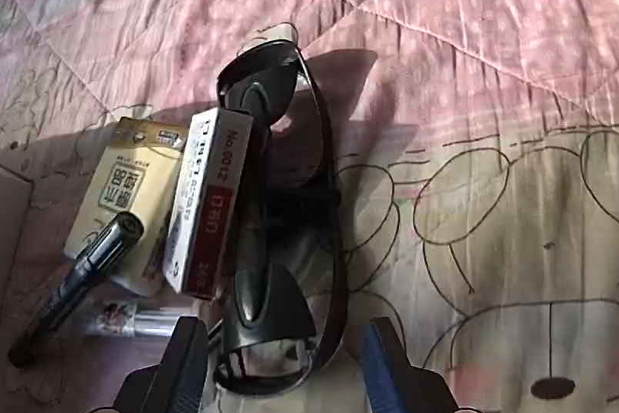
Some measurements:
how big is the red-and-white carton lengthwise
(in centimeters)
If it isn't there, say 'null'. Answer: 6.8 centimetres
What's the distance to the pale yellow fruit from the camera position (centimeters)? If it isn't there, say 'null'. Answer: null
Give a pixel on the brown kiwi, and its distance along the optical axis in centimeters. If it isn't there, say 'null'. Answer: null
